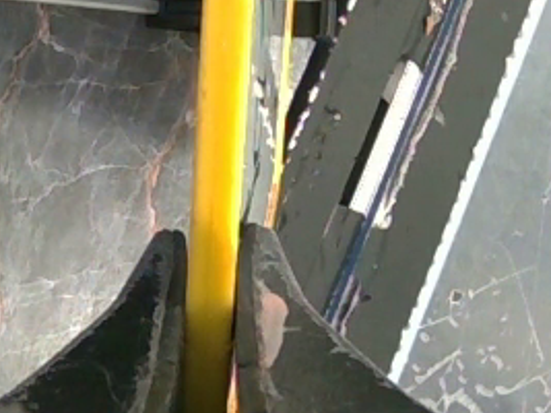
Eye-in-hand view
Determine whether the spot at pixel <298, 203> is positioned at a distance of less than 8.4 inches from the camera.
No
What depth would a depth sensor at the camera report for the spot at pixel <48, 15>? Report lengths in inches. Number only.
10.4
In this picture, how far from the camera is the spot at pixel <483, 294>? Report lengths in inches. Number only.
18.4
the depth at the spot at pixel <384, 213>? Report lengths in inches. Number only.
15.5
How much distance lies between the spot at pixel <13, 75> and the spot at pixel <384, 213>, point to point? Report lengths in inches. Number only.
7.4
